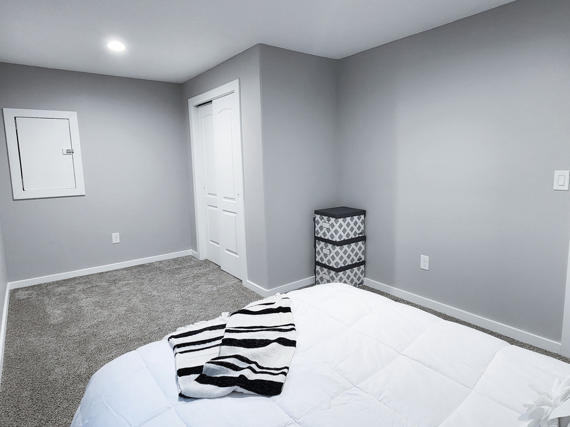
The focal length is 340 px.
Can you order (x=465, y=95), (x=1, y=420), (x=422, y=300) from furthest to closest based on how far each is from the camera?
(x=422, y=300) > (x=465, y=95) > (x=1, y=420)

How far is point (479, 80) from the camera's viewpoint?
2.48m

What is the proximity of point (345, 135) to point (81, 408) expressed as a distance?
3094mm

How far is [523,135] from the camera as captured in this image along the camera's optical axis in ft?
7.50

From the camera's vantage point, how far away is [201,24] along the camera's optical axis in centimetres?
262

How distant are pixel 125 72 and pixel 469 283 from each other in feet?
13.7

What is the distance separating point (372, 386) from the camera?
1227 mm

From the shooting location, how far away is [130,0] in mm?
2253

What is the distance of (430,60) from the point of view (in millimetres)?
2769

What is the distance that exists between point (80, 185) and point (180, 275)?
5.13ft

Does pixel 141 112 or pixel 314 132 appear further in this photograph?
pixel 141 112

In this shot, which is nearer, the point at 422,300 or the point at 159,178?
the point at 422,300

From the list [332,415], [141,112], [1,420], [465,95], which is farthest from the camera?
[141,112]

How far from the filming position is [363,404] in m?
1.13

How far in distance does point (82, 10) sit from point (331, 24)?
177 cm

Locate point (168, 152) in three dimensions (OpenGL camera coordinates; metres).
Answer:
(-1.56, 0.83, -4.66)

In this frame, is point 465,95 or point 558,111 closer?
point 558,111

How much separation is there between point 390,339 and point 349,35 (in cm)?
251

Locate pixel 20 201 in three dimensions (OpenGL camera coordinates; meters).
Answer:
(-2.83, 0.14, -3.81)

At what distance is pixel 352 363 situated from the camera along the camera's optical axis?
4.44 feet

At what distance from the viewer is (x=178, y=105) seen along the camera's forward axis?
15.3 feet

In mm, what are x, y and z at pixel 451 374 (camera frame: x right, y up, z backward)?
(602, -580, -1240)

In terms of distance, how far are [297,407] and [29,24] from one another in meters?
3.19
